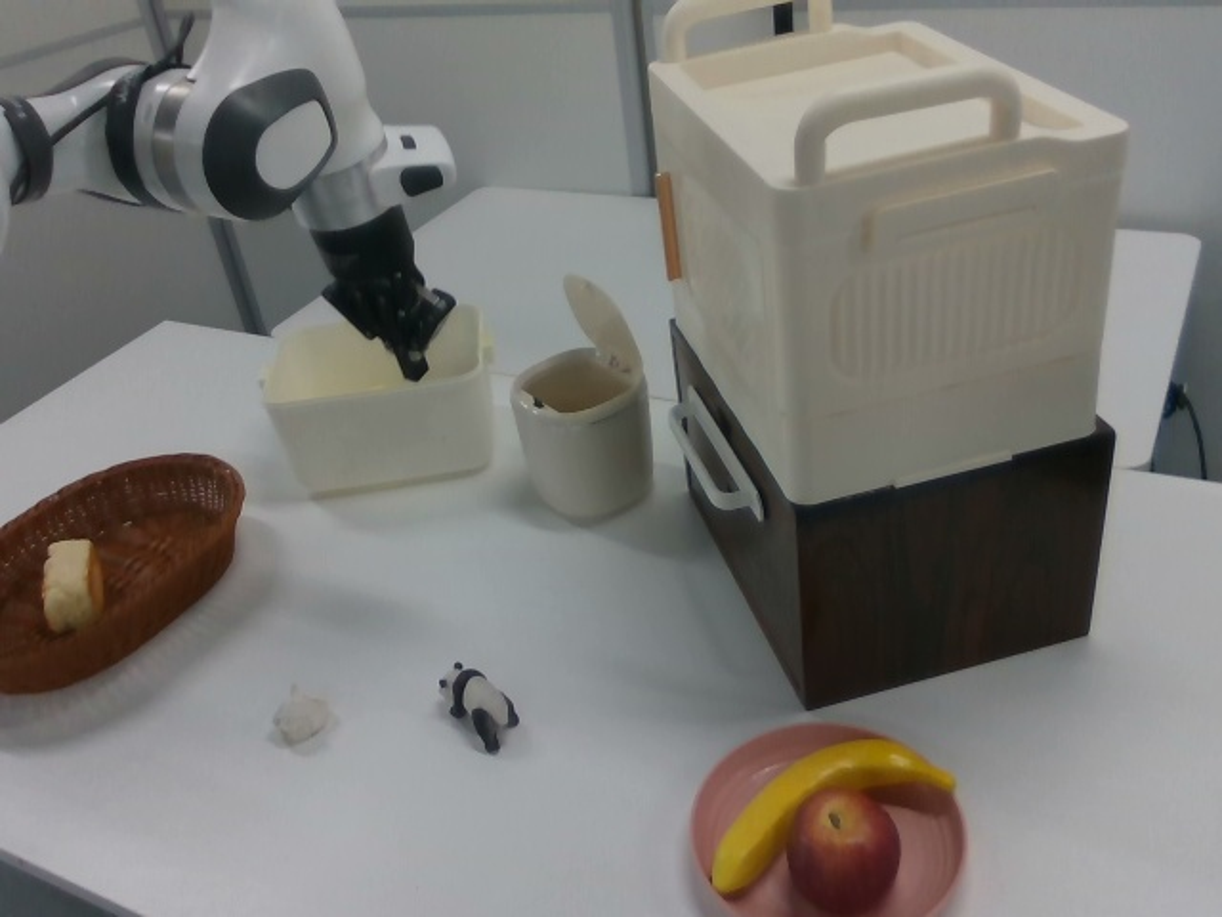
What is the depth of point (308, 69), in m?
0.792
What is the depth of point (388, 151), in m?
0.875
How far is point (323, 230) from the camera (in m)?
0.908
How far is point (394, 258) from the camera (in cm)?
92.1
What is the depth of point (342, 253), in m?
0.905
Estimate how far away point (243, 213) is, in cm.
77.7
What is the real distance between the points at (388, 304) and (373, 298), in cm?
2.5
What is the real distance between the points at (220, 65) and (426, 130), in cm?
19.1
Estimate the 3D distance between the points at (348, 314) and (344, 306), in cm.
0.8
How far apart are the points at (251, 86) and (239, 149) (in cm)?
4.5
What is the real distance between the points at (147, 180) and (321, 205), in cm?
13.0
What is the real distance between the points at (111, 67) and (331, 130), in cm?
15.8
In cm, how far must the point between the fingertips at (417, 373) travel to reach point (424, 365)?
1.8
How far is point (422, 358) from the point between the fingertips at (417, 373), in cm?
2.6
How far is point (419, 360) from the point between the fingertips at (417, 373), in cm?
2.9
